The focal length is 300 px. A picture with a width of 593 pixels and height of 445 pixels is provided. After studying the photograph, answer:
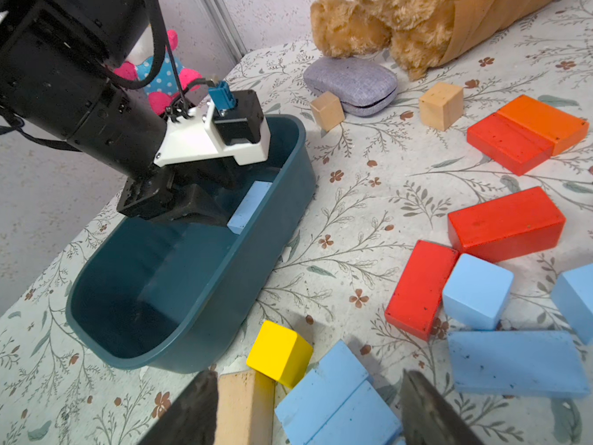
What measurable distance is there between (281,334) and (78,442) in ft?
0.69

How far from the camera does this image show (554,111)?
233mm

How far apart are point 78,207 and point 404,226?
570mm

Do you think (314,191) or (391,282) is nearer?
(391,282)

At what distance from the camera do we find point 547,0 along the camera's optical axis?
0.32 m

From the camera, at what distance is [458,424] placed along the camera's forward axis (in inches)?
2.72

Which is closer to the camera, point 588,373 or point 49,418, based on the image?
point 588,373

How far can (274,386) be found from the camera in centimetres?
21.3

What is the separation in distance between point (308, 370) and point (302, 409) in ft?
0.10

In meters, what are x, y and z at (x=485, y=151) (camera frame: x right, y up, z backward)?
(0.167, 0.059, -0.253)

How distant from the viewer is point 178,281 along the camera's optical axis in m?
0.32

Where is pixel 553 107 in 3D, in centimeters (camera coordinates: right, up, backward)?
(23.1, 9.7, -25.4)

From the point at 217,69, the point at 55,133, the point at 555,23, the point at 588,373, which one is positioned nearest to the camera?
the point at 588,373

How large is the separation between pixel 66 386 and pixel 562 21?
63.4 centimetres

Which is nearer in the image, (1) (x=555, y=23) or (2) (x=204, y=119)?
(2) (x=204, y=119)

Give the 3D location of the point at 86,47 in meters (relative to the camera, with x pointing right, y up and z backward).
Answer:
(-0.136, 0.106, -0.197)

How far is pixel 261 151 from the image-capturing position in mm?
246

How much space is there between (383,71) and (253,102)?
18.2 cm

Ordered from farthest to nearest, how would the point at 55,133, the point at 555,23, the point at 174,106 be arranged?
1. the point at 555,23
2. the point at 174,106
3. the point at 55,133

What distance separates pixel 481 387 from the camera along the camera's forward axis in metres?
0.15

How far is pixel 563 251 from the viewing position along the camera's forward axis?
7.34 inches

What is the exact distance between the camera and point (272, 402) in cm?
20.4

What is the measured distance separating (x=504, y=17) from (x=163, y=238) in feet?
1.43
